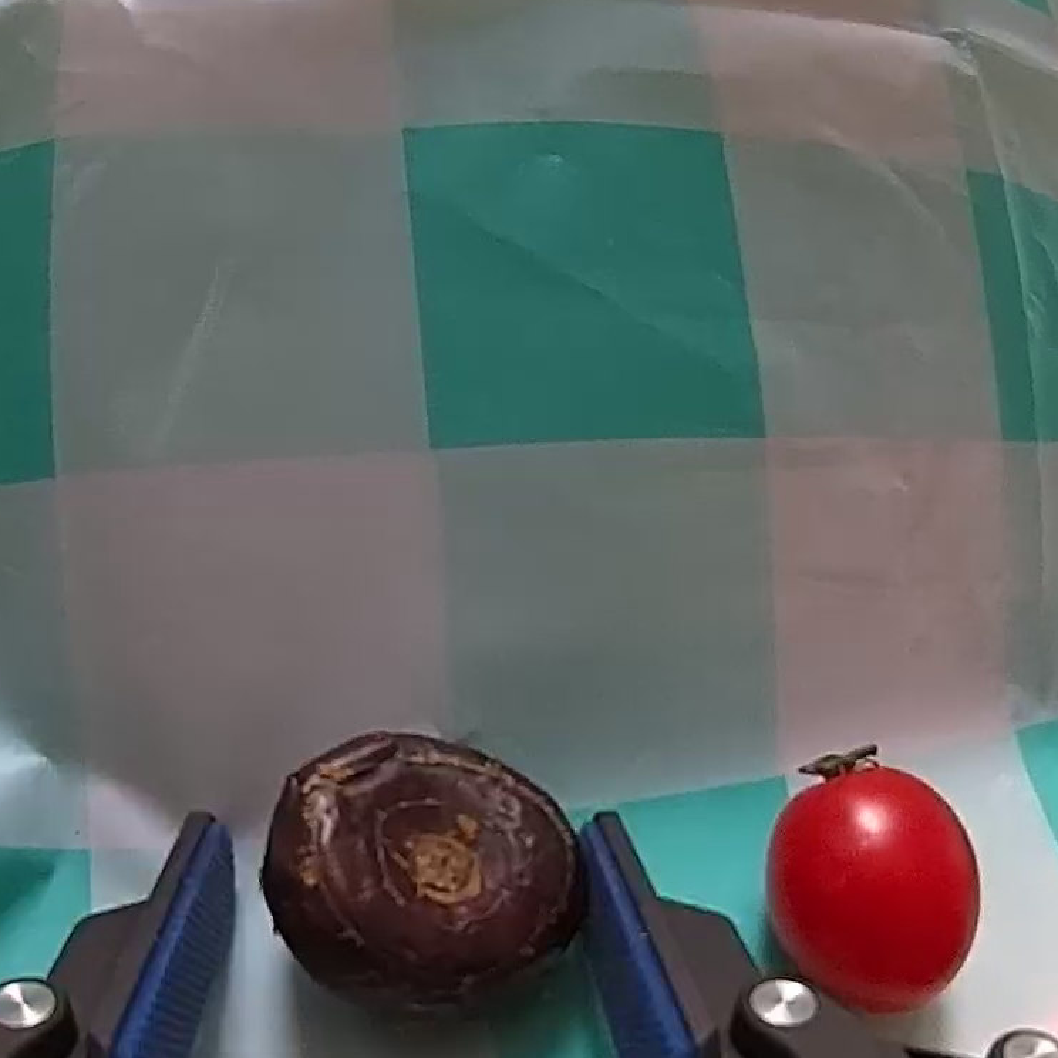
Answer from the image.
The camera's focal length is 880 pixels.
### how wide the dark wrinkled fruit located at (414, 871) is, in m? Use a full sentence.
Side to side, the width of the dark wrinkled fruit located at (414, 871) is about 0.040 metres.

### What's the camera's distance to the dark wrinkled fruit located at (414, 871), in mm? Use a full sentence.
In camera coordinates, the dark wrinkled fruit located at (414, 871) has a depth of 102 millimetres.

